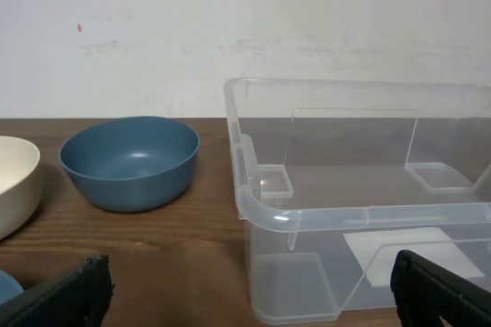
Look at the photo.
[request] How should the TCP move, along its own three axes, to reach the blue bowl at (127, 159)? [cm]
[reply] 17.2 to the left, 11.1 down, 31.8 forward
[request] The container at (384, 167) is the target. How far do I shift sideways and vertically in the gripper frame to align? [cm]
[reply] 21.9 to the right, 13.7 down
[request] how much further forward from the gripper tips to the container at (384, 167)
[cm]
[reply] 34.4
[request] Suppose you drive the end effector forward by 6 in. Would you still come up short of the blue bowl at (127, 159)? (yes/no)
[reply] Yes.
